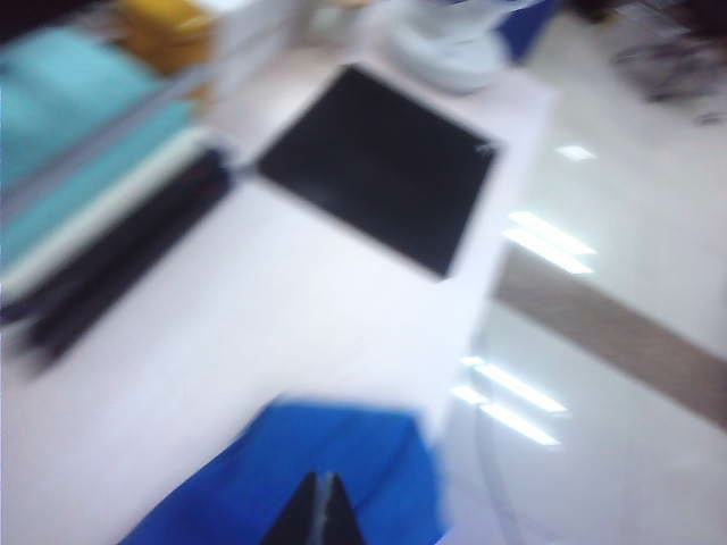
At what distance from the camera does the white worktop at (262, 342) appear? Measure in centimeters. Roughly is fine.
49 cm.
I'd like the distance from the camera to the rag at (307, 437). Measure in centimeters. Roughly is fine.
43 cm.
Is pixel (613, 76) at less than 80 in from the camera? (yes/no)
No.
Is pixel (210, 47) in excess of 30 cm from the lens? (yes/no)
Yes.
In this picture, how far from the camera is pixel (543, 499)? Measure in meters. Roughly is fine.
1.37 m.
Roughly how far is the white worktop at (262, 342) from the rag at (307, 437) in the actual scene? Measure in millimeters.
106 mm.
